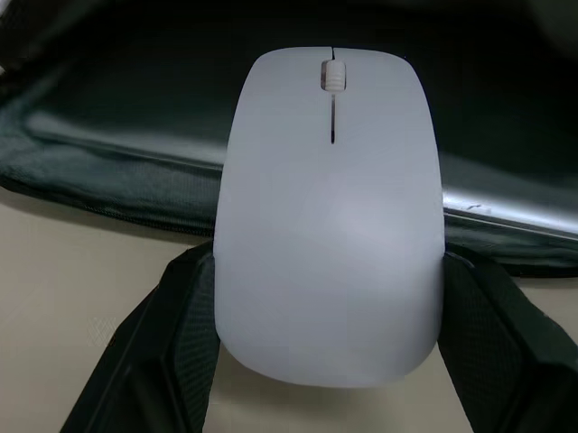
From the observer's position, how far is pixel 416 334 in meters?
0.078

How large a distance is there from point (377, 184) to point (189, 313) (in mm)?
51

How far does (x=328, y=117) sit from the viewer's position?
0.095 m

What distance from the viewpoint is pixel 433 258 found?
80 mm

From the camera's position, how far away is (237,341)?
8.1cm

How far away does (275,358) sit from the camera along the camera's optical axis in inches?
3.16

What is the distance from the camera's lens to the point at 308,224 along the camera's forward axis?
82mm

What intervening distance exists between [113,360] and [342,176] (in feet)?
0.201

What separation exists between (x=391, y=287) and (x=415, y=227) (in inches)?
0.59

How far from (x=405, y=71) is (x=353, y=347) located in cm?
8.2

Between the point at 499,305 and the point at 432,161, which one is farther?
the point at 432,161

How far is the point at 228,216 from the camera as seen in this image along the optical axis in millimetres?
84

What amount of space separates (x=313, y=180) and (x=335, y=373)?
0.147 ft

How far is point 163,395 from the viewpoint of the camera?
61 millimetres

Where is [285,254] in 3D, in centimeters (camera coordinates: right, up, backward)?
(-0.1, -0.9, -8.1)

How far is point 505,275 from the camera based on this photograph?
0.071 metres

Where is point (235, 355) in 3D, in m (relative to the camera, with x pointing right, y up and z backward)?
(-0.013, -0.033, -0.083)

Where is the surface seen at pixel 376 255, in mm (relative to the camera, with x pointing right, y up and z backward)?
(19, -9, -79)

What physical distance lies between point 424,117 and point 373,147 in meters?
0.019
